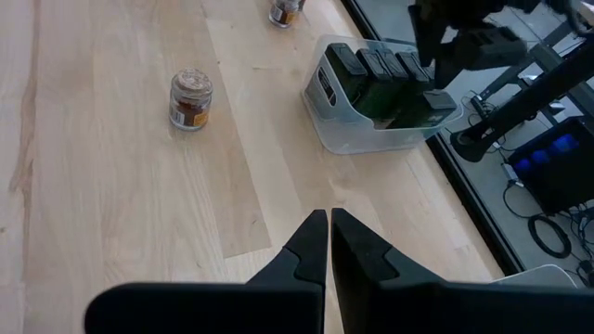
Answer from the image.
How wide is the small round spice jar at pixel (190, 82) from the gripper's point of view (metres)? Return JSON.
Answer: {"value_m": 0.039}
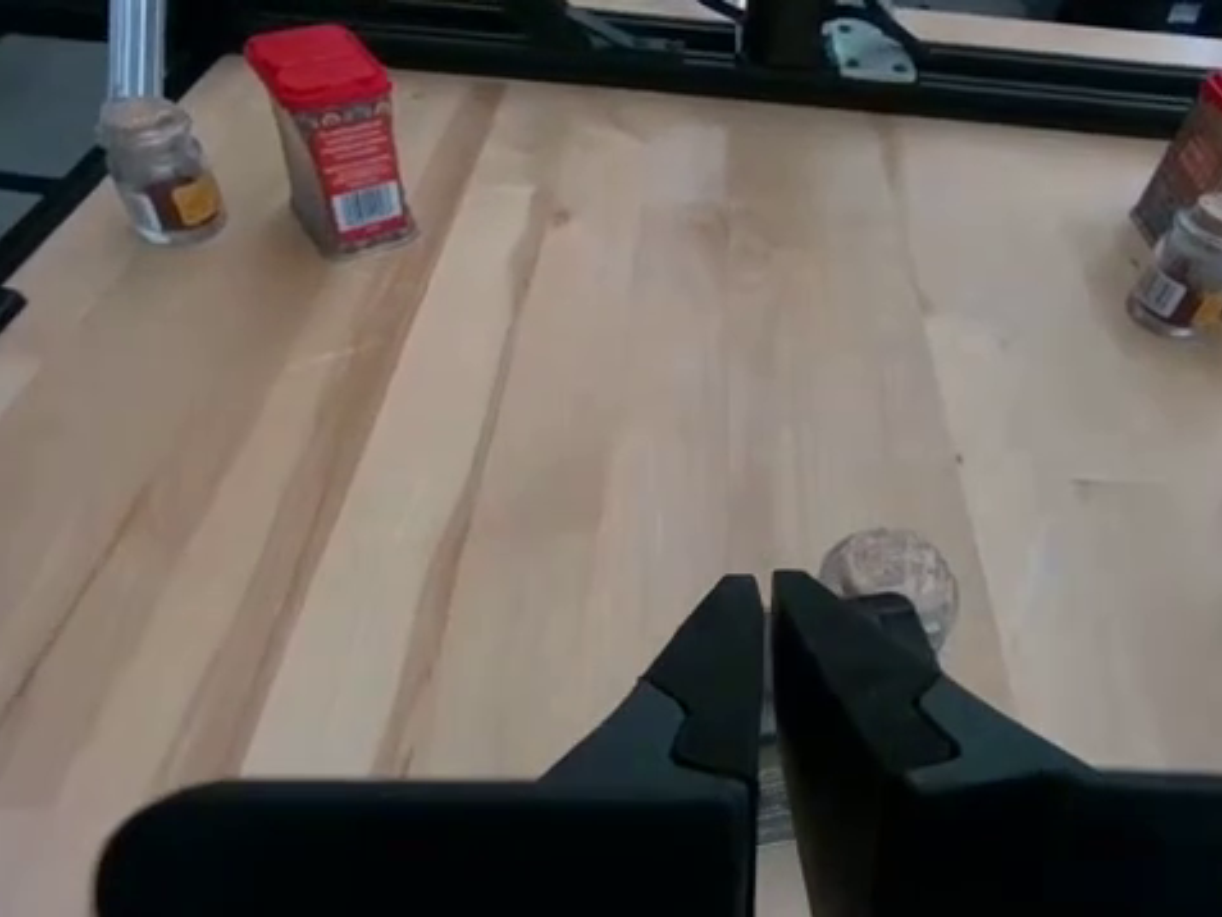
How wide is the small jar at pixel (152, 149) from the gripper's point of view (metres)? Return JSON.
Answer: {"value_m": 0.041}
